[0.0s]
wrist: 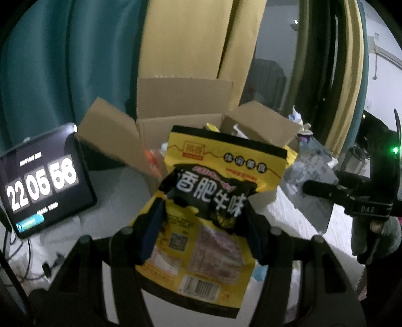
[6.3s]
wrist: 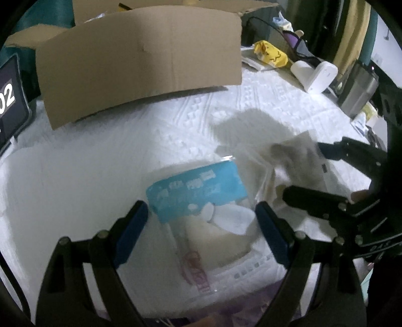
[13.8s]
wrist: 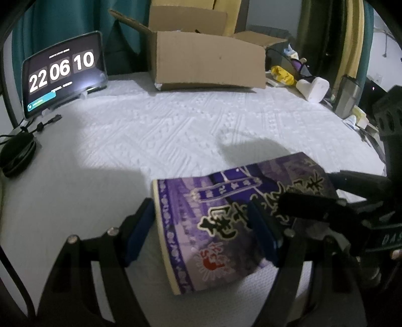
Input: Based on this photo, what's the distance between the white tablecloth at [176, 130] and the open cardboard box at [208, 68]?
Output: 0.165 metres
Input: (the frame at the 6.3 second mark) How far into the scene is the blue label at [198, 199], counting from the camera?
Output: 0.101 metres
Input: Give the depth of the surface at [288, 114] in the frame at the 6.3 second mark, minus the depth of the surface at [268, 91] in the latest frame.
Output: -0.168 metres
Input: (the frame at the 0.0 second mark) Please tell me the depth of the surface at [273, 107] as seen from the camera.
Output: 0.983 metres
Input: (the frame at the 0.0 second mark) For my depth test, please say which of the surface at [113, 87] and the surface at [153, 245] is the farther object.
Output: the surface at [113, 87]
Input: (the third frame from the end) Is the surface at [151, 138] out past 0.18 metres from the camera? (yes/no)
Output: yes
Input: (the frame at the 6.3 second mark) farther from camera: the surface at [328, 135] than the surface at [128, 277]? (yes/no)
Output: yes
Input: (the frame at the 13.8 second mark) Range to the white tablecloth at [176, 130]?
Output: 0.199 metres
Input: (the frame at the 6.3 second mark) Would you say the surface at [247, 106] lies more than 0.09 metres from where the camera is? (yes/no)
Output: yes
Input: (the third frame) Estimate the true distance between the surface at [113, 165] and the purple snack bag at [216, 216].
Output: 0.117 metres
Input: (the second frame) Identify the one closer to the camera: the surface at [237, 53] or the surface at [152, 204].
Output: the surface at [152, 204]
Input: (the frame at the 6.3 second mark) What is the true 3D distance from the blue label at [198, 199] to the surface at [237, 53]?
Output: 0.198 metres
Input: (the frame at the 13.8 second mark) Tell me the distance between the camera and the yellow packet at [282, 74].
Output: 0.386 metres
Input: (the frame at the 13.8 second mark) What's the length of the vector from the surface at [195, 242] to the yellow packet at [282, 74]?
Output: 0.521 metres
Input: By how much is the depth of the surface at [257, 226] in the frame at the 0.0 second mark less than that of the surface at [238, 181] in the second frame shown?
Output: 0.031 metres
